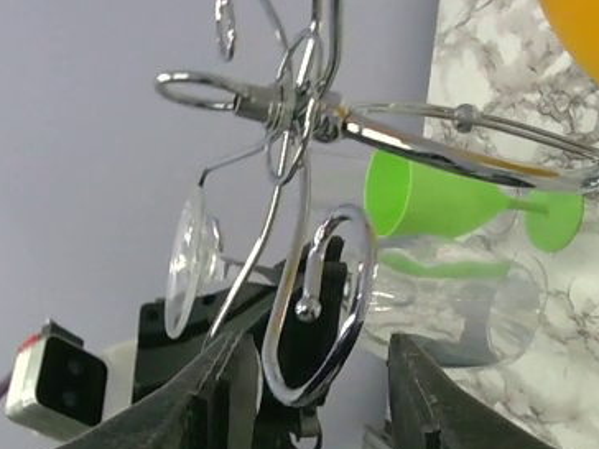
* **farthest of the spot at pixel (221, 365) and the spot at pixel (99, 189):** the spot at pixel (99, 189)
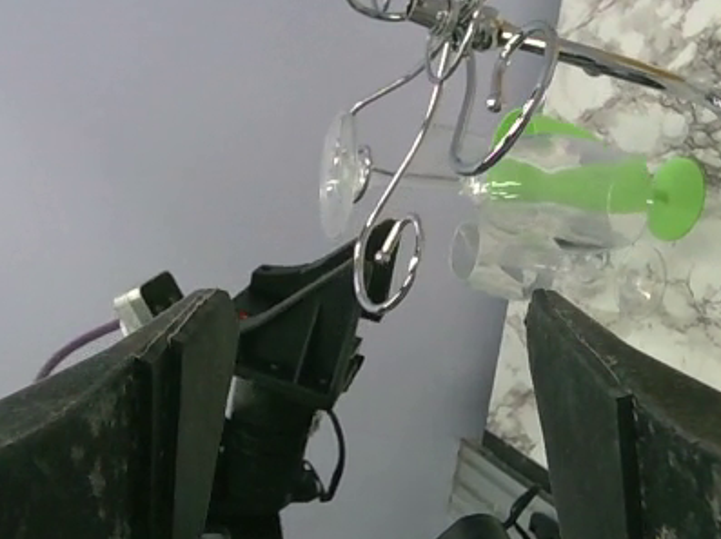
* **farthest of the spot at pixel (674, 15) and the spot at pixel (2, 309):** the spot at pixel (2, 309)
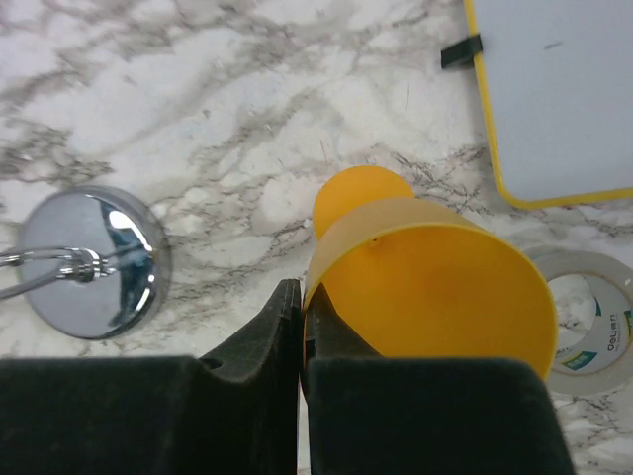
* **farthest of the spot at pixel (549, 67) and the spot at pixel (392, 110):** the spot at pixel (392, 110)
